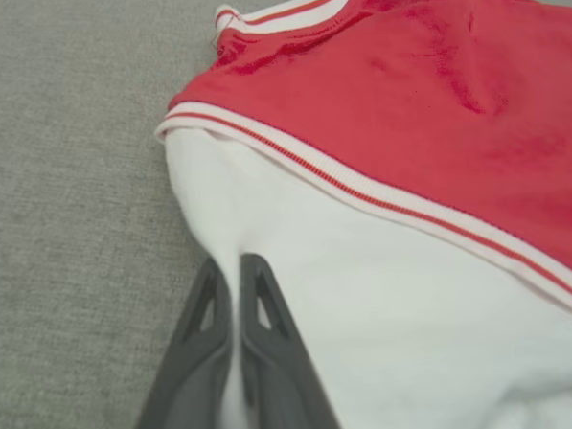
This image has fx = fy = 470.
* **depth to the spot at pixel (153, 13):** 0.26 m
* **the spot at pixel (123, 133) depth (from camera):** 0.18 m
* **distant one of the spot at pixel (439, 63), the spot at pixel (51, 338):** the spot at pixel (439, 63)
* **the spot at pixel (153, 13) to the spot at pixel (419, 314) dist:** 0.22 m
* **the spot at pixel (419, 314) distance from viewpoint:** 0.13 m
